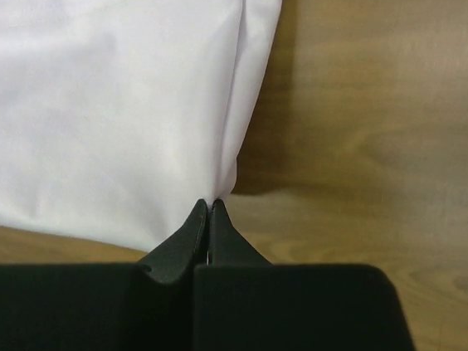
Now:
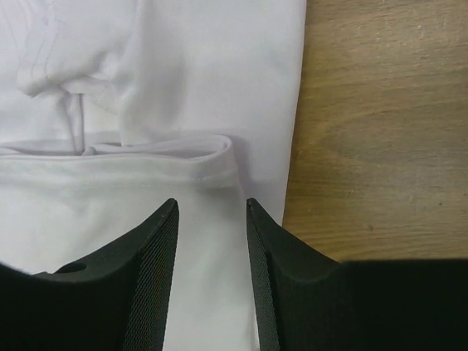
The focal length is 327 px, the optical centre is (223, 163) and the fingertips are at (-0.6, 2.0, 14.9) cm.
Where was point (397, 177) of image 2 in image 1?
[429, 190]
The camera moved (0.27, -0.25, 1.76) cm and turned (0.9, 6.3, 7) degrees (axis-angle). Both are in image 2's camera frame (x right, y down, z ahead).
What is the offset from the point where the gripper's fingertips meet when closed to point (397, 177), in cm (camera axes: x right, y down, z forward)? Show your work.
Same point in image 1: (429, 190)
Lens distortion: small
With the camera's turn undone = (429, 190) rotated by (-0.9, -6.3, -7) degrees = (384, 172)
Shift in x = 384 - 397 = -13 px
Pixels from centre = 384 - 223 = 161 px
Depth = (focal length * move right - pixels from centre * move ahead) / shift = (327 * 0.27 - 161 * 1.76) / (-13) = (88.29 - 283.36) / (-13) = -195.07 / (-13) = 15.0 cm
Right of the camera = (x - centre x) * depth / focal length = (397 - 223) * 15.0 / 327 = 8.0 cm
Down from the camera = (y - centre y) * depth / focal length = (177 - 163) * 15.0 / 327 = 0.6 cm
From the fingertips = (right, down, depth) - fingertips = (8.0, 0.6, 15.0) - (-0.6, 2.0, 14.9) = (8.6, -1.4, 0.1) cm
Between the fingers? no
